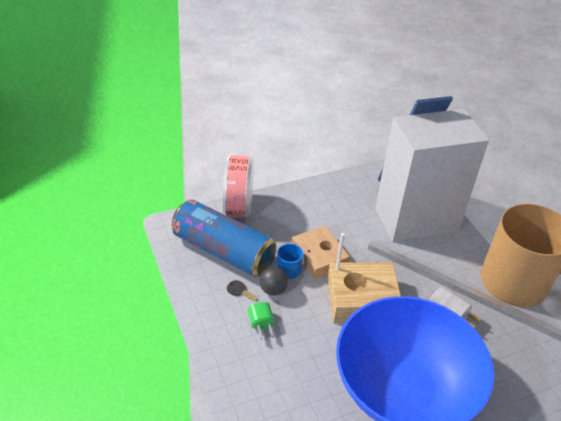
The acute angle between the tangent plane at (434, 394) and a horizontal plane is 4 deg.
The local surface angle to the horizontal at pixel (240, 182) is 41 deg.
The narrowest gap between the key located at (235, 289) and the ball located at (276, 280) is 1.1 centimetres.
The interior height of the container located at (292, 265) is 2.9 centimetres.
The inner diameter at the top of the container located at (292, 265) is 3.0 centimetres.
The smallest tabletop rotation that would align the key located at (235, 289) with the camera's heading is 57 deg.
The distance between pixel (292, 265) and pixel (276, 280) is 3.5 centimetres.
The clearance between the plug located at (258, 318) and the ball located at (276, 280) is 1.5 centimetres.
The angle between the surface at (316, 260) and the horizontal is 1 deg.
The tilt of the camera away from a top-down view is 46 deg.
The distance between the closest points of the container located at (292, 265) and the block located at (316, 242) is 0.5 centimetres.
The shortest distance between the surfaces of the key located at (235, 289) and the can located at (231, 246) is 1.3 centimetres.
